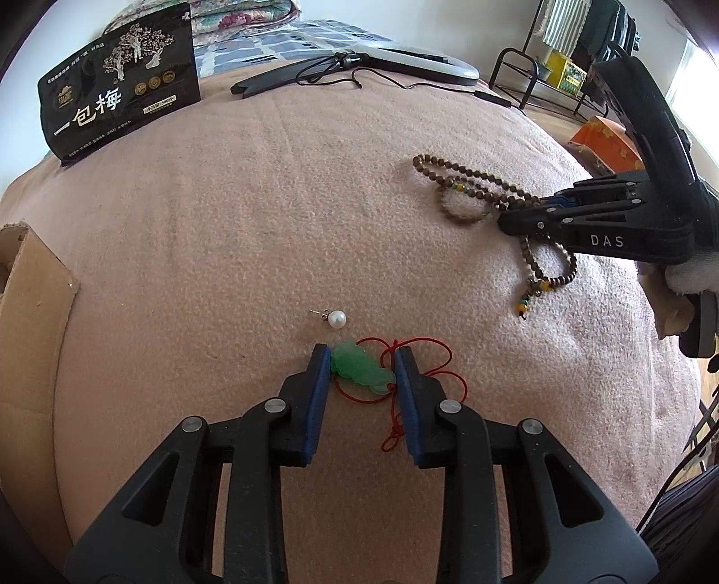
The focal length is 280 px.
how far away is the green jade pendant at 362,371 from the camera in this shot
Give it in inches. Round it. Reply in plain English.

It's roughly 5 inches from the lens.

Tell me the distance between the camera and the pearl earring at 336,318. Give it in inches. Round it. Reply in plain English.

It's 5 inches away.

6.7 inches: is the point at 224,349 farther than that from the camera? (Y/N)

N

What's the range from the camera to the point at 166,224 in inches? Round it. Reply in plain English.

Roughly 6 inches.

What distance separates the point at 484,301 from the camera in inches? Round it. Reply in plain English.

Depth: 6 inches.

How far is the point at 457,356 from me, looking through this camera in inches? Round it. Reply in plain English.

5 inches from the camera.

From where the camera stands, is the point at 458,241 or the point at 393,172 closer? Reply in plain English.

The point at 458,241, by the look of it.

